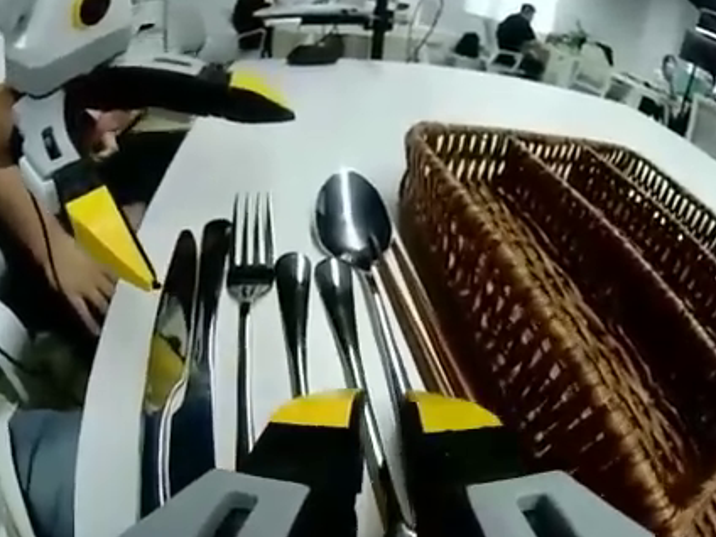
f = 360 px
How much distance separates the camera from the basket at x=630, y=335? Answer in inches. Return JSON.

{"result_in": 5.8}

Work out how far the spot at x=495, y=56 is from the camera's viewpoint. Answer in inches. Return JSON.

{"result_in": 138.6}

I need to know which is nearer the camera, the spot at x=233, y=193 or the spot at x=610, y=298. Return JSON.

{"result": "spot at x=610, y=298"}

